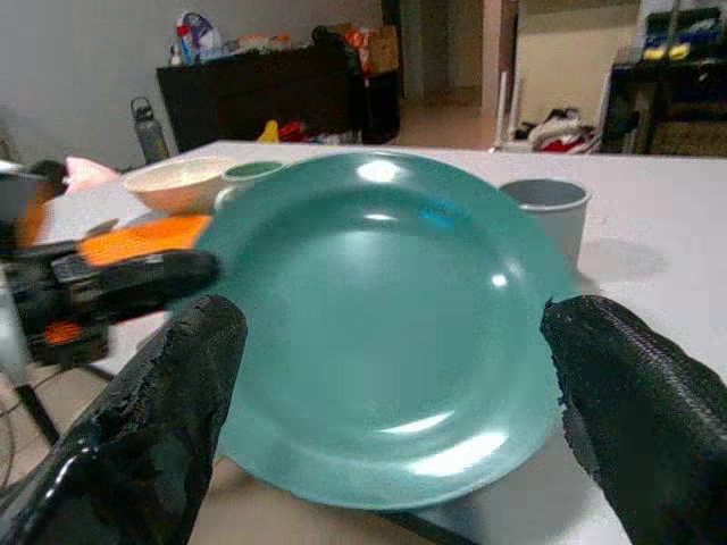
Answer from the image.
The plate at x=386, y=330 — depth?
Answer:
259 millimetres
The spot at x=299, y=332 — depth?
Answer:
259 millimetres
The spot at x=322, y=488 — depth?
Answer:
205 millimetres
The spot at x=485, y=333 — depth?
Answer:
255 millimetres
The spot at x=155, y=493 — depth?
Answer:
62 millimetres
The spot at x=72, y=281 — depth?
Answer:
221 millimetres
